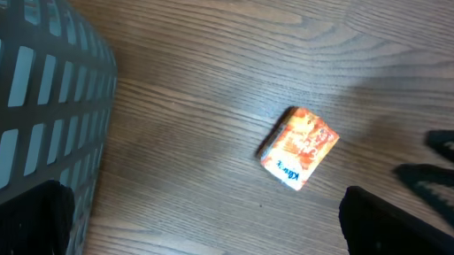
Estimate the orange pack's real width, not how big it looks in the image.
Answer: about 2.2 inches
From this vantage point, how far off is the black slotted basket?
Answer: about 4.7 inches
